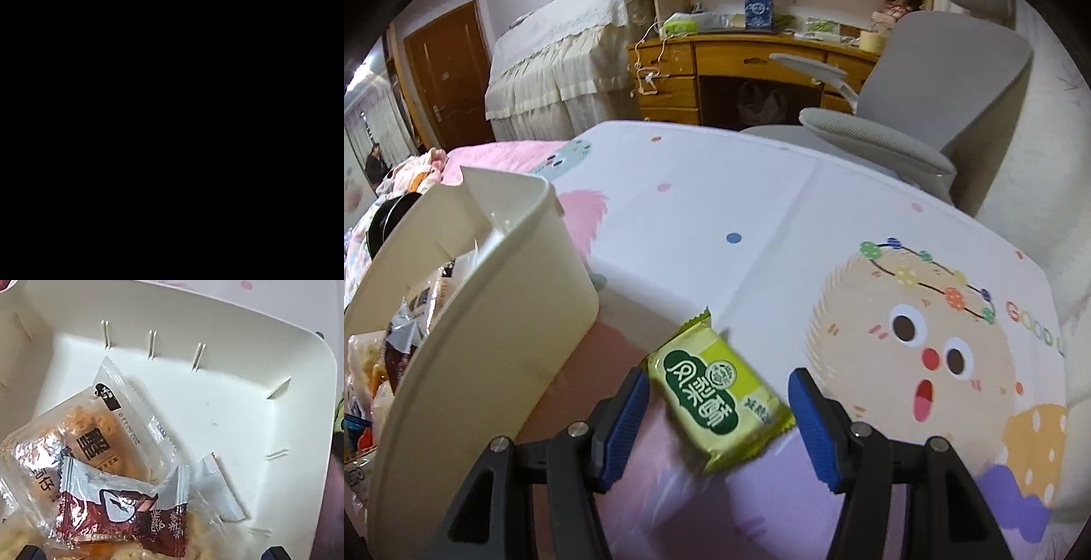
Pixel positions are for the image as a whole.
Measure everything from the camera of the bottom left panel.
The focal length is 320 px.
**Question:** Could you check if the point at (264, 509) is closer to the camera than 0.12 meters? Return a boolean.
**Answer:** False

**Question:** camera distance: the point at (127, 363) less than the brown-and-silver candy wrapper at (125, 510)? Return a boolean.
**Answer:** False

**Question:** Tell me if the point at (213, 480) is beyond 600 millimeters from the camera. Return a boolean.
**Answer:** False

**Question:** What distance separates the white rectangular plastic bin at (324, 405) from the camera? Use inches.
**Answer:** Approximately 7.4 inches

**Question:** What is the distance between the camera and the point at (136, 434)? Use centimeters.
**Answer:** Approximately 21.5 centimeters

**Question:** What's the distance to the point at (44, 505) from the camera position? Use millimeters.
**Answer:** Approximately 194 millimeters

